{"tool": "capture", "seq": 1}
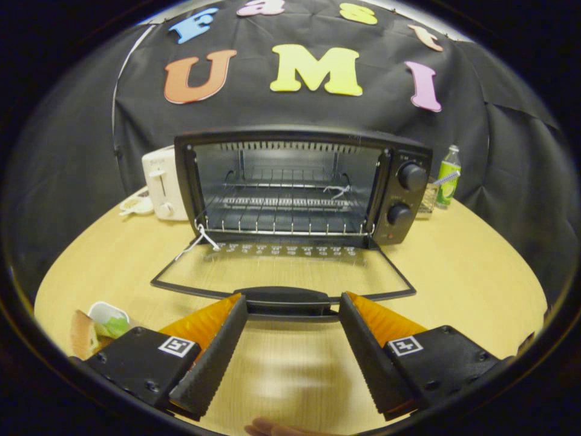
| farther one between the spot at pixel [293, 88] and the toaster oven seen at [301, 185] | The spot at pixel [293, 88] |
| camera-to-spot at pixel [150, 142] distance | 61.5 cm |
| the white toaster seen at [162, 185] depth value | 31.6 cm |
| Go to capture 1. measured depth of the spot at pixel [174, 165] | 29.7 cm |
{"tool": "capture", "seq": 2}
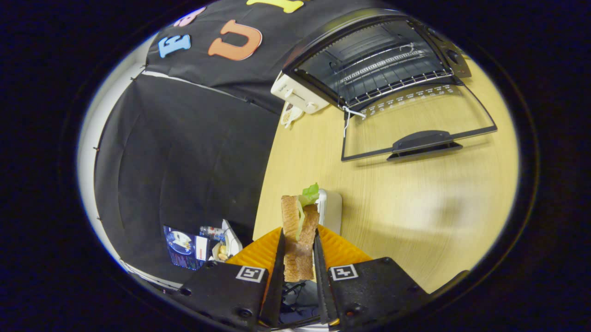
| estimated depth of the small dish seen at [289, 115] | 54.6 cm |
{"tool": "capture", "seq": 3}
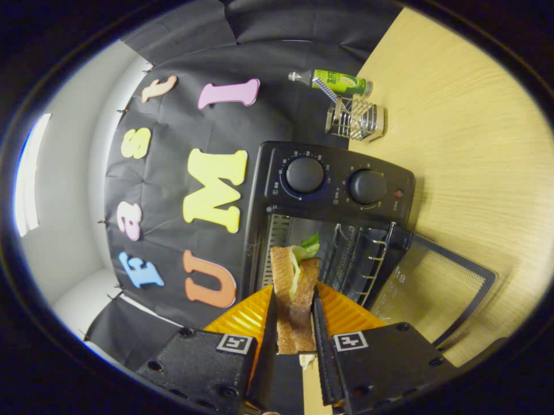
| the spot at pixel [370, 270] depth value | 20.3 cm |
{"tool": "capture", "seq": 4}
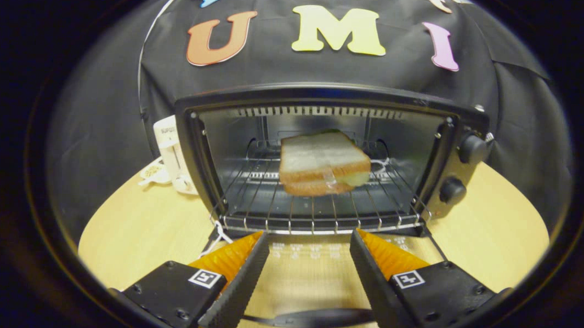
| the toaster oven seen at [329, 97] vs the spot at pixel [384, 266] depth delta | 4.6 cm |
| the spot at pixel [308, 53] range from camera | 52.7 cm |
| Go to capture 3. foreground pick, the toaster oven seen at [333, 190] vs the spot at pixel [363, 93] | The toaster oven seen at [333, 190] |
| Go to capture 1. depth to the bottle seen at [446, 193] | 42.2 cm |
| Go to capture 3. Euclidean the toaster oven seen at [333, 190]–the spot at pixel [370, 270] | 12.8 cm |
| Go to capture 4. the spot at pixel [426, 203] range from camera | 17.2 cm |
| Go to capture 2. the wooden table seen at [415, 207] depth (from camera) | 16.0 cm |
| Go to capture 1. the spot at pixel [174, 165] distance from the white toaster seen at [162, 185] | 5.6 cm |
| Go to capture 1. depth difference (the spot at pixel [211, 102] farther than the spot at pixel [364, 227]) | 29.3 cm |
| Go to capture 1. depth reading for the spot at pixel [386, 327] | 8.4 cm |
